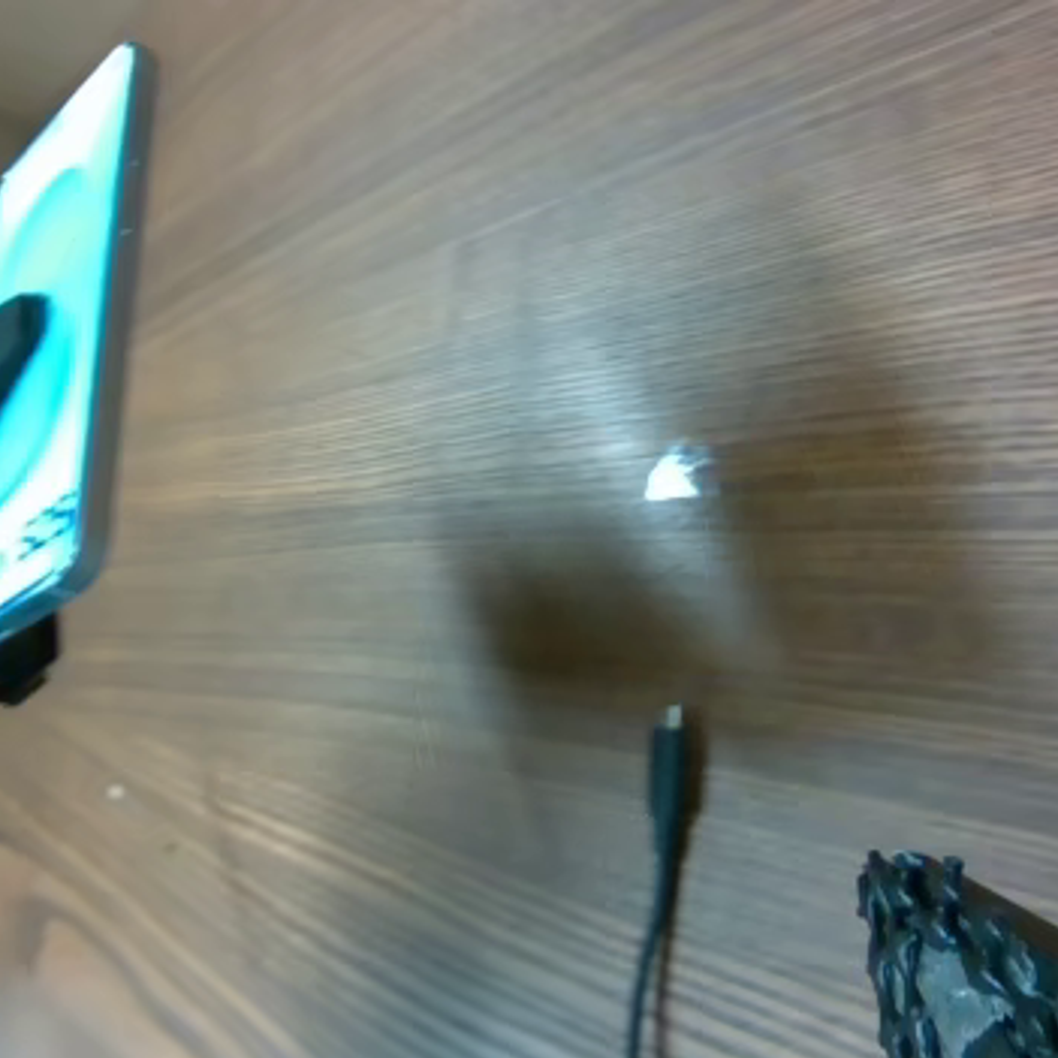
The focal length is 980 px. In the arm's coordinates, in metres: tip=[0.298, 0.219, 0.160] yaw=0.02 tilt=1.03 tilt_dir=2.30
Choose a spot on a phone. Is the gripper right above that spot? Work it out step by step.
Phone: at (22, 529)
Going straight down, the gripper lands at: (1001, 859)
Gap right in the image ≈ -0.113 m
Gap up in the image ≈ 0.062 m
Image right, in the arm's axes = (cos(yaw), sin(yaw)) = (cos(0.02), sin(0.02)) = (1.000, 0.020)
Image up, in the arm's axes = (-sin(yaw), cos(yaw)) = (-0.020, 1.000)
Move = gap right · image right + gap up · image up = -0.113 · (1.000, 0.020) + 0.062 · (-0.020, 1.000) = (-0.114, 0.060) m
Goal = tip + move = (0.298, 0.219) + (-0.114, 0.060) = (0.184, 0.279) m
Length of the move = √((-0.114)² + 0.060²) = 0.129 m
Lined up (within 0.02 m)? 0.129 ≥ 0.02, so no
